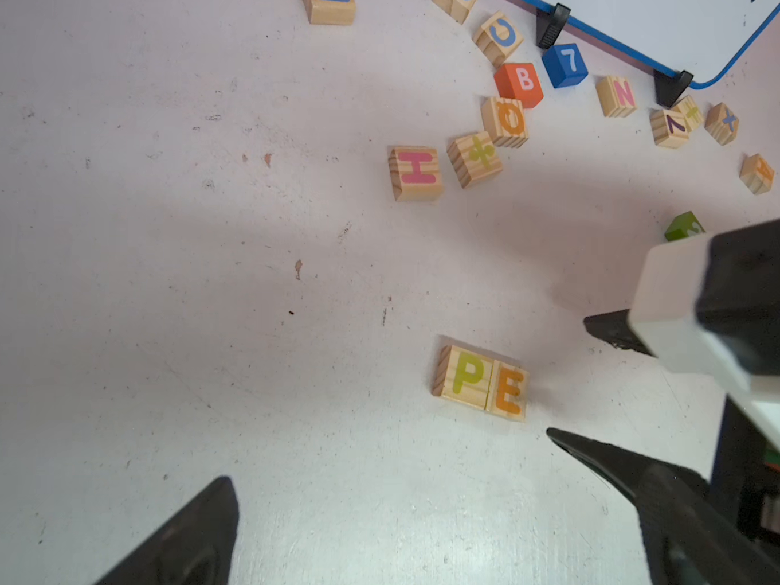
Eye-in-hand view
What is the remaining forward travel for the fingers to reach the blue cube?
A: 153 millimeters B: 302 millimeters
B

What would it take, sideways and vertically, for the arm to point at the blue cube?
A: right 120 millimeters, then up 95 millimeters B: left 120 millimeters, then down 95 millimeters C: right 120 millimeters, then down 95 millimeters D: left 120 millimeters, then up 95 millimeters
A

